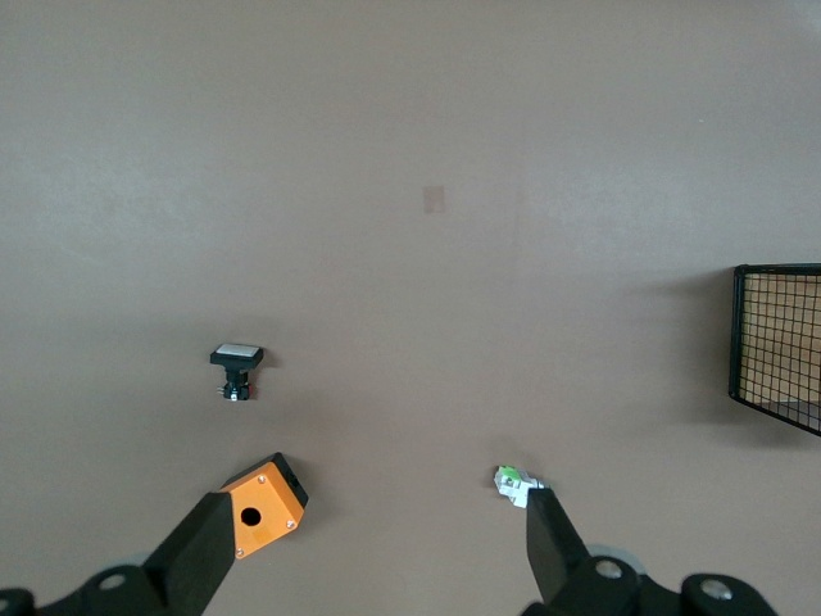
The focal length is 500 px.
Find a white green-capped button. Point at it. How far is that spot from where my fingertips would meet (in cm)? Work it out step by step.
Where the fingertips would meet: at (383, 501), depth ≈ 16.4 cm
White green-capped button: at (516, 484), depth ≈ 55.3 cm
Ahead = object depth - fingertip depth = 55.3 - 16.4 = 38.9 cm
Right of the fingertips ≈ 12.4 cm
Down from the fingertips ≈ 12.8 cm
Total distance = √(ahead² + right² + down²) = √(38.9² + 12.4² + 12.8²) = 42.8 cm
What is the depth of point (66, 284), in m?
0.563
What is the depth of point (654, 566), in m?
0.606
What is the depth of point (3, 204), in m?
0.552
